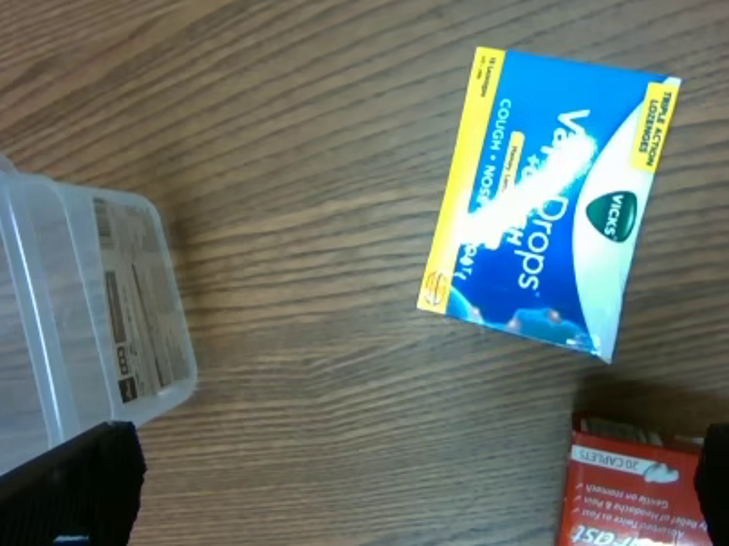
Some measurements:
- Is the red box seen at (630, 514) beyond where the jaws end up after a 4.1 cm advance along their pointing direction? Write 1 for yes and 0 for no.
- 1
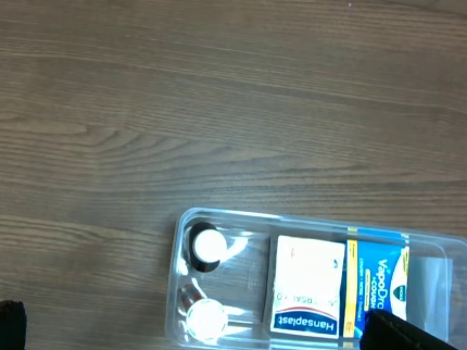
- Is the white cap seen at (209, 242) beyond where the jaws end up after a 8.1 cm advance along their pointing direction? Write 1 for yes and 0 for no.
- 1
